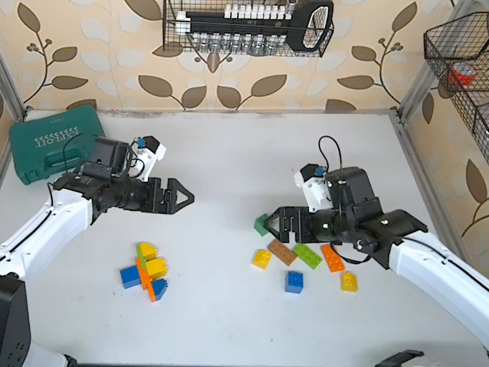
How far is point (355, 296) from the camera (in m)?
0.88
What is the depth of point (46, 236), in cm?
51.8
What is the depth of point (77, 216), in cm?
57.9
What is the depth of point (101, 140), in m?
0.68
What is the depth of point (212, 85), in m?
1.19
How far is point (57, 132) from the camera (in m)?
1.11
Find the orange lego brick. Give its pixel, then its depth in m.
(147, 281), 0.874 m
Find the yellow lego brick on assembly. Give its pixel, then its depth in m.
(157, 268), 0.896 m
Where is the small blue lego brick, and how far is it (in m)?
(131, 277), 0.882 m
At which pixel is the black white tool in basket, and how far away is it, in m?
(308, 23), 0.848 m
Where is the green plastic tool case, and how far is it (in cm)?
(44, 148), 108.9 cm
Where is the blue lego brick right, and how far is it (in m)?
(294, 279), 0.866 m
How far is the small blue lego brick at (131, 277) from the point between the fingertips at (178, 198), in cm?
20.9
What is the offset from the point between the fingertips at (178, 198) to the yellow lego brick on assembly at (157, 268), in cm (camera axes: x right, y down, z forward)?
-4.9, 16.0, 5.7
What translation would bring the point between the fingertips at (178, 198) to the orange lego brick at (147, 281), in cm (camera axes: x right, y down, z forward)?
-6.8, 18.2, 3.6
